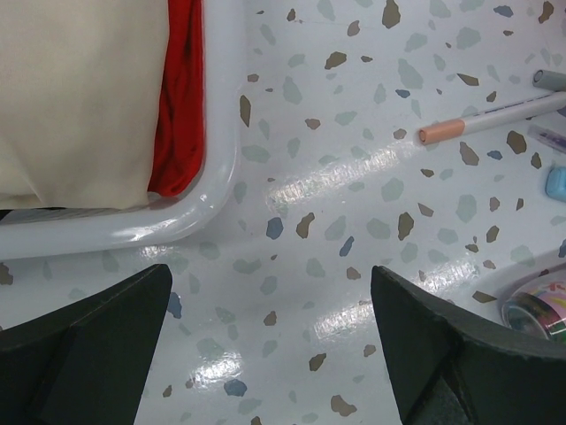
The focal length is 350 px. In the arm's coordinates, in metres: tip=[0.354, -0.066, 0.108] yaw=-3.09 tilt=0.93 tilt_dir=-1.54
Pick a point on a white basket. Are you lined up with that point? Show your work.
White basket: at (30, 232)
Going straight down, the gripper lands at: (271, 261)
Gap right in the image ≈ -0.093 m
Gap up in the image ≈ 0.016 m
Image right, in the arm's axes = (cos(yaw), sin(yaw)) = (cos(-3.09), sin(-3.09)) = (-0.999, -0.052)
Image up, in the arm's axes = (-sin(yaw), cos(yaw)) = (0.052, -0.999)
Move = gap right × image right + gap up × image up = -0.093 × (-0.999, -0.052) + 0.016 × (0.052, -0.999) = (0.094, -0.011) m
New position = tip + move = (0.354, -0.066) + (0.094, -0.011) = (0.448, -0.077) m
Length of the move = √(0.094² + (-0.011)²) = 0.095 m
Lined up (within 0.02 m)? 0.095 ≥ 0.02, so no
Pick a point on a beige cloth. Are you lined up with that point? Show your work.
Beige cloth: at (81, 61)
Going straight down, the gripper lands at: (271, 261)
Gap right in the image ≈ -0.071 m
Gap up in the image ≈ 0.079 m
Image right, in the arm's axes = (cos(yaw), sin(yaw)) = (cos(-3.09), sin(-3.09)) = (-0.999, -0.052)
Image up, in the arm's axes = (-sin(yaw), cos(yaw)) = (0.052, -0.999)
Move = gap right × image right + gap up × image up = -0.071 × (-0.999, -0.052) + 0.079 × (0.052, -0.999) = (0.075, -0.075) m
New position = tip + move = (0.354, -0.066) + (0.075, -0.075) = (0.429, -0.141) m
Length of the move = √(0.075² + (-0.075)²) = 0.106 m
Lined up (within 0.02 m)? 0.106 ≥ 0.02, so no
